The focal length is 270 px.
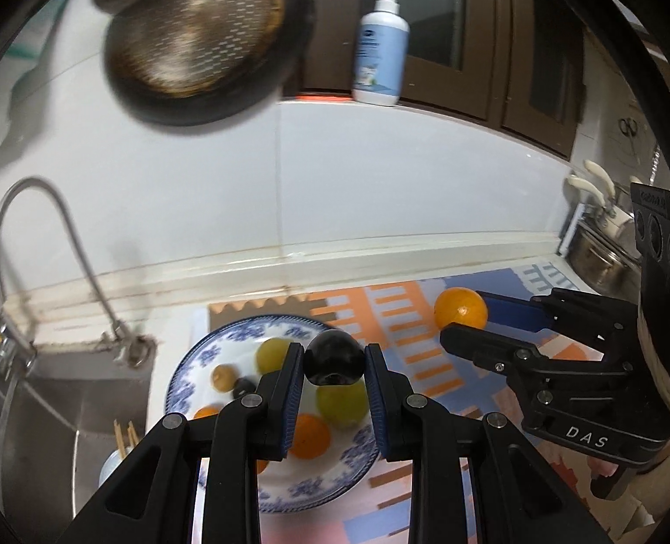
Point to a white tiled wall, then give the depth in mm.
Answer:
(380, 183), 335 mm

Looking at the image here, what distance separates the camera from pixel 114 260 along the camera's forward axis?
10.95 inches

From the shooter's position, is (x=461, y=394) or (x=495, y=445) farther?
(x=461, y=394)

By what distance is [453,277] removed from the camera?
0.417 m

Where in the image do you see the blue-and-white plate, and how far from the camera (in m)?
(192,371), 0.239 m

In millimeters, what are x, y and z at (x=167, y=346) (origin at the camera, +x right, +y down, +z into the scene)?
(-205, 90, 273)

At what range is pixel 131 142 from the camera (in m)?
0.207

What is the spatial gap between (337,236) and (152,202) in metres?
0.249

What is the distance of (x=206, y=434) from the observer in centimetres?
6.2

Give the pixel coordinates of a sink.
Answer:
(40, 405)

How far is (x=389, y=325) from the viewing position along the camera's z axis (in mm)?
327

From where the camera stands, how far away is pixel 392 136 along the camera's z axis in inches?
11.73

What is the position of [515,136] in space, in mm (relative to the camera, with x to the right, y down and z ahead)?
(366, -281, 402)

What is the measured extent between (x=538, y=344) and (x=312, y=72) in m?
0.496

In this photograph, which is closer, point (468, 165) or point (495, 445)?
point (495, 445)

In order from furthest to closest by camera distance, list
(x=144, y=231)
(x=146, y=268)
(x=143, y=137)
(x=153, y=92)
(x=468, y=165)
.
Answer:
(x=468, y=165), (x=146, y=268), (x=144, y=231), (x=143, y=137), (x=153, y=92)

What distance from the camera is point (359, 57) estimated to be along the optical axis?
9.80 inches

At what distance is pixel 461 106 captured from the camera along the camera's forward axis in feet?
1.162

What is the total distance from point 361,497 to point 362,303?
240mm

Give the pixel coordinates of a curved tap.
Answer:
(77,246)

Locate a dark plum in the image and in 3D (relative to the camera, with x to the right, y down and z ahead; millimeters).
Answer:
(334, 362), at (0, 37, 106)

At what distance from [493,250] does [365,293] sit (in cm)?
29.3
